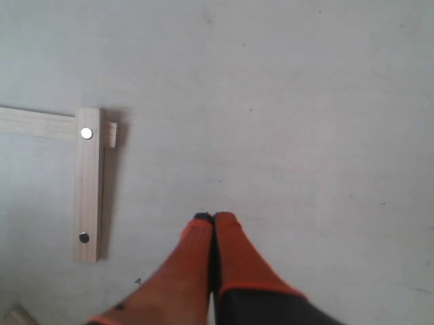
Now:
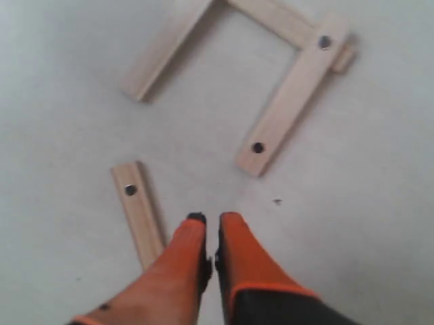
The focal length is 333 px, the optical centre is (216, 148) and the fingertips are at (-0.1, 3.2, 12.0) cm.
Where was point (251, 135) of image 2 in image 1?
[73, 230]
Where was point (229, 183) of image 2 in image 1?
[83, 278]
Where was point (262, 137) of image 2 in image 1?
[82, 227]
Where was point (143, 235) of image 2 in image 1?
out of view
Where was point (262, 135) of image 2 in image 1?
[81, 226]
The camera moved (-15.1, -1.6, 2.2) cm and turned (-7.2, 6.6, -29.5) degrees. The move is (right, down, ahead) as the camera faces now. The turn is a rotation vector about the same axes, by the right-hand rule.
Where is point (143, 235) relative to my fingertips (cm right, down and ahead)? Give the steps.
Same point in image 1: out of view, so can't triangulate
Depth by eye ~ 21.7 cm
Right of the camera = (x - centre x) * depth / focal length = (143 - 216) * 21.7 / 333 = -4.8 cm
Down from the camera = (y - centre y) * depth / focal length = (235 - 148) * 21.7 / 333 = 5.7 cm
From the fingertips = (right, down, depth) - fingertips = (-4.8, 5.7, 21.7) - (-0.1, 3.2, 12.0) = (-4.7, 2.5, 9.7) cm
Between the fingers? no
